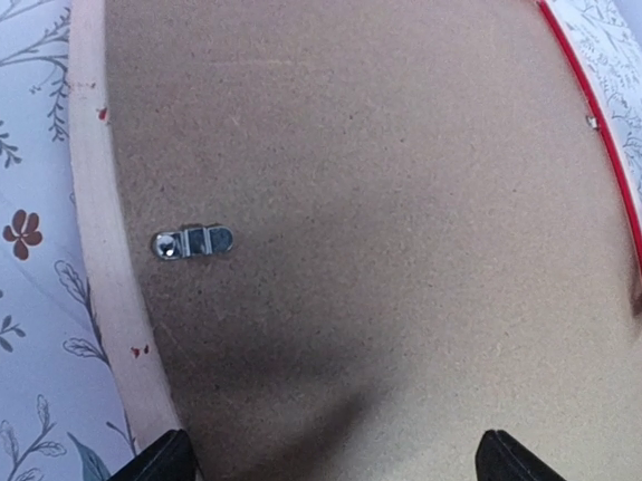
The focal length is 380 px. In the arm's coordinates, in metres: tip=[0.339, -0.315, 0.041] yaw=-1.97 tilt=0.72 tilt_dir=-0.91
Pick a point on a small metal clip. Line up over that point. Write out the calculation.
Small metal clip: pixel (198, 240)
Where the gripper would land: (301, 428)
Gap right in the image ≈ -0.035 m
Gap up in the image ≈ 0.062 m
Image right, in the arm's axes = (cos(yaw), sin(yaw)) = (cos(-1.97), sin(-1.97)) = (-0.389, -0.921)
Image up, in the arm's axes = (-sin(yaw), cos(yaw)) = (0.921, -0.389)
Move = gap right * image right + gap up * image up = -0.035 * (-0.389, -0.921) + 0.062 * (0.921, -0.389) = (0.071, 0.008) m
New position = tip + move = (0.339, -0.315) + (0.071, 0.008) = (0.410, -0.307) m
Length of the move = sqrt(0.071^2 + 0.008^2) = 0.071 m
Lined up before the move (within 0.02 m)? 0.071 >= 0.02, so no
